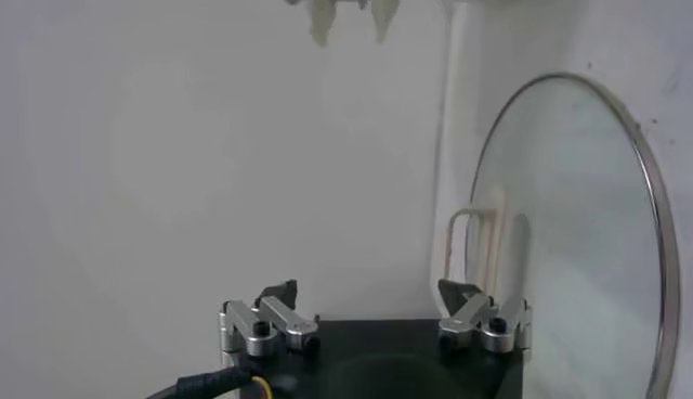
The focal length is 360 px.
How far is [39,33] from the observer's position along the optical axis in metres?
0.632

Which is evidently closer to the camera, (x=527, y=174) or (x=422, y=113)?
(x=527, y=174)

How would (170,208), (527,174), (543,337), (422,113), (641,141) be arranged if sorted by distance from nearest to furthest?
(641,141) → (543,337) → (527,174) → (422,113) → (170,208)

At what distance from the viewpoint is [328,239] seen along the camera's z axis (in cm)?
68.0

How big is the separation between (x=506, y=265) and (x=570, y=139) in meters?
0.135

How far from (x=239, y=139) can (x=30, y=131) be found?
1.315ft

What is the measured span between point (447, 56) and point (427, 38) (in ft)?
0.158

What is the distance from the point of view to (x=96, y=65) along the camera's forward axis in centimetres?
63.9

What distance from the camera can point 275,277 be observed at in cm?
70.0

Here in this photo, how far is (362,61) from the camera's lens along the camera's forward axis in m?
0.618

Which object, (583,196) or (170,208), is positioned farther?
(170,208)

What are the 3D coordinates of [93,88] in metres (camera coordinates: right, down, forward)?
(-0.471, -0.210, 0.647)

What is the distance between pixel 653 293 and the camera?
170mm

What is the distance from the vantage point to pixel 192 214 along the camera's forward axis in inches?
26.91

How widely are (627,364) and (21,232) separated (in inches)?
37.46

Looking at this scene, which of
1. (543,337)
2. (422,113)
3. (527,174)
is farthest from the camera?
(422,113)

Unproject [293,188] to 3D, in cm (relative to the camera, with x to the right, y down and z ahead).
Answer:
(-10.4, -2.8, 66.5)

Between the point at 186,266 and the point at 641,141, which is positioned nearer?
the point at 641,141

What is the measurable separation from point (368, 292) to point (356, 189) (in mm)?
204

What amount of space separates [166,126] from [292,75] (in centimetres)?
25.5

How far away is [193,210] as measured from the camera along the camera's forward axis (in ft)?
2.239

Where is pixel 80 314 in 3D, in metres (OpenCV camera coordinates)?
(-0.561, 0.233, 0.733)

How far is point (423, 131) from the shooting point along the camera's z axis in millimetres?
635
